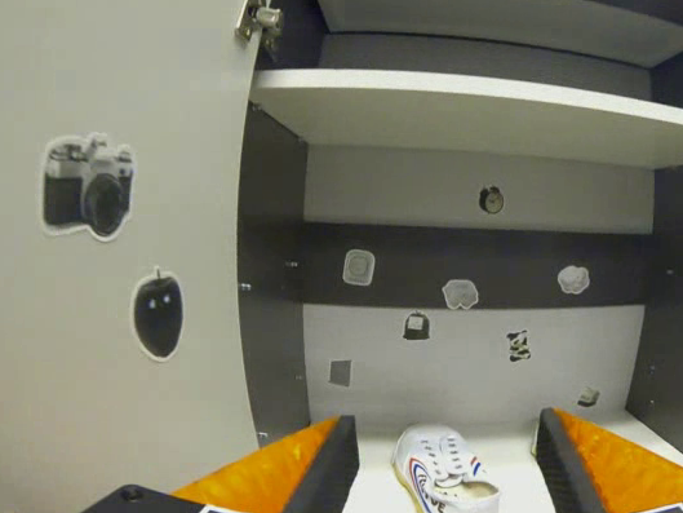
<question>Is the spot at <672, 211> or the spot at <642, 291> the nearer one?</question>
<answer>The spot at <672, 211></answer>
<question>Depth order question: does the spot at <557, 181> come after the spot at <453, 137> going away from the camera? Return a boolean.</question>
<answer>True</answer>
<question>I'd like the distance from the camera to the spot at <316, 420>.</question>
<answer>0.585m</answer>
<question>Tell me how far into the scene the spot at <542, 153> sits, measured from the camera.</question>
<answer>0.445m</answer>
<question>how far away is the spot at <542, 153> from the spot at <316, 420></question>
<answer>0.534m</answer>
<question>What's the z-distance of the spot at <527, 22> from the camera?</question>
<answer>0.384m</answer>
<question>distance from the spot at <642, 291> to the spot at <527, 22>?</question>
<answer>0.467m</answer>
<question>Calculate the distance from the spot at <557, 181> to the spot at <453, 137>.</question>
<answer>0.188m</answer>
